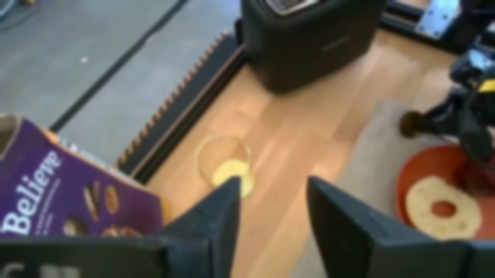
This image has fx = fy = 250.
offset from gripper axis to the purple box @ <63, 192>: 17.1cm to the left; 5.9cm down.
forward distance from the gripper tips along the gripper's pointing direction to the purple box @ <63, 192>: 8.8cm.
